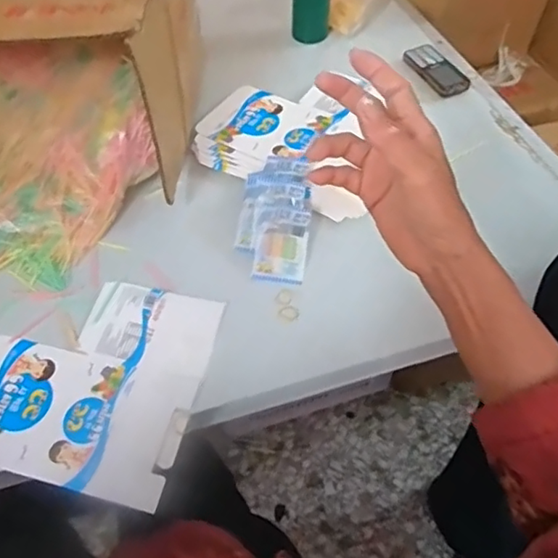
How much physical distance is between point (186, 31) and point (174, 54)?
0.235 feet

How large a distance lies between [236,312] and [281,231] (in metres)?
0.12

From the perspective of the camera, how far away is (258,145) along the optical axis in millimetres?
825

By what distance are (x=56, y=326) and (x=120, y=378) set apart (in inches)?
4.31

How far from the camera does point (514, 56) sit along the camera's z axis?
1.15 metres

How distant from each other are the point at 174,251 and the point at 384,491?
0.75m

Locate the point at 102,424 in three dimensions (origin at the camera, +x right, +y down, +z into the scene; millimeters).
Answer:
(-188, 154, 601)

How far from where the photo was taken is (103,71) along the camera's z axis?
0.75 metres

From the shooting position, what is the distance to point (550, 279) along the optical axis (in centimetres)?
66.0

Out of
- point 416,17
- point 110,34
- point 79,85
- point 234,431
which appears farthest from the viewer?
point 234,431

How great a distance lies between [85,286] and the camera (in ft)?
2.29

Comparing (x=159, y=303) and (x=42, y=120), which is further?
(x=42, y=120)

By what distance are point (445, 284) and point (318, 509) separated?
0.92m

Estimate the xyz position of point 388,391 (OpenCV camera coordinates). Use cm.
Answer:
(25.0, 25.7, 135.0)

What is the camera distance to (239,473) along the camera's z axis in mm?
1178

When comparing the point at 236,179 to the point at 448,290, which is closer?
the point at 448,290

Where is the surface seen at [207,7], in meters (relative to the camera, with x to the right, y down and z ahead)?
(-0.146, -0.555, 1.110)

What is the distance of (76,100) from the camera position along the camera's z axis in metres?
0.76

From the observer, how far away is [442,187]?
1.166ft

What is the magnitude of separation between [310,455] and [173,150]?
778 millimetres

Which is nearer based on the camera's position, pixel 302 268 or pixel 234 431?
pixel 302 268

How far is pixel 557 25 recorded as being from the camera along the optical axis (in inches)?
43.89

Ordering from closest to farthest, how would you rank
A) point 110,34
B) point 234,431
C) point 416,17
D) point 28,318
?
point 110,34
point 28,318
point 416,17
point 234,431
